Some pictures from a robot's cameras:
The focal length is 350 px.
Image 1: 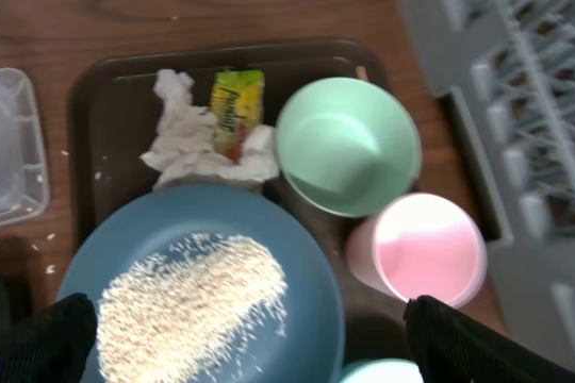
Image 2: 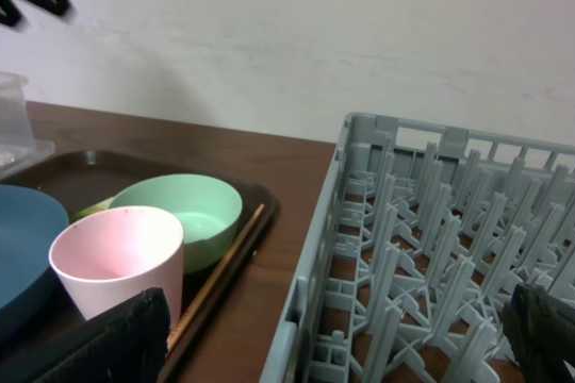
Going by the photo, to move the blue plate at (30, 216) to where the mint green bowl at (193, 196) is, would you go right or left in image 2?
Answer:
right
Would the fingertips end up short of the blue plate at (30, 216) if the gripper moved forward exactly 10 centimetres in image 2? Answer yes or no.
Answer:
Yes
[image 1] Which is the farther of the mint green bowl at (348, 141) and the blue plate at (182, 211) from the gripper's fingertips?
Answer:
mint green bowl
